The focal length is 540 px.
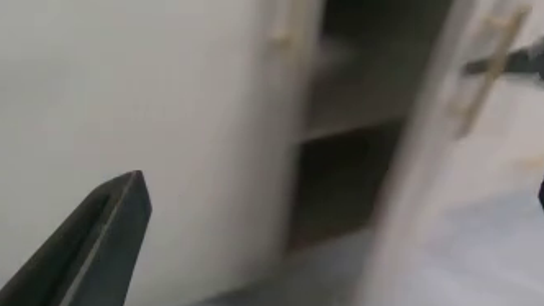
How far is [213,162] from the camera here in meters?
0.656

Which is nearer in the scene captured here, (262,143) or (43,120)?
(43,120)

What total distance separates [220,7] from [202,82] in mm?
85

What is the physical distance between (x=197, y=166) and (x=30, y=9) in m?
0.267

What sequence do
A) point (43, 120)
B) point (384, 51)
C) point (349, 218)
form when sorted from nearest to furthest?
1. point (43, 120)
2. point (384, 51)
3. point (349, 218)

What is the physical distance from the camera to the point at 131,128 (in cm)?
56.0

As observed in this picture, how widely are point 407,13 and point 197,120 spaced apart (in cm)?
27.0

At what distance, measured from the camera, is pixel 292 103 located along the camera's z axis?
0.648 metres

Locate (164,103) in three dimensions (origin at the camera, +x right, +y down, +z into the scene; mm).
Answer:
(-107, -48, 557)

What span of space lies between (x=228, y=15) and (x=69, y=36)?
0.463ft

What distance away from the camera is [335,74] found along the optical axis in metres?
0.645

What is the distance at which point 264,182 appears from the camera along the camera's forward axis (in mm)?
728

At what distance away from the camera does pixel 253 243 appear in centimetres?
81.8

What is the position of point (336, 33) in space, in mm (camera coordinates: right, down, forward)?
(72, -129, 598)

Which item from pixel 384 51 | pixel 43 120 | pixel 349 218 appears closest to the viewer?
pixel 43 120

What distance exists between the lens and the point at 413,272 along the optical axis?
1.077m

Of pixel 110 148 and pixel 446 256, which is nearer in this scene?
pixel 110 148

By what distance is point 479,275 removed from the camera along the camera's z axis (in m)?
1.091

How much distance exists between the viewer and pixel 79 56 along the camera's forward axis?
0.477 meters

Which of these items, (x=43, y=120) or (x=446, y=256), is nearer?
(x=43, y=120)

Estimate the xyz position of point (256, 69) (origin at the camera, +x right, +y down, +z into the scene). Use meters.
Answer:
(-0.015, -0.087, 0.581)

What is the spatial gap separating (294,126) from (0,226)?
34.7 centimetres

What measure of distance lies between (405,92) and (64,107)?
436 millimetres
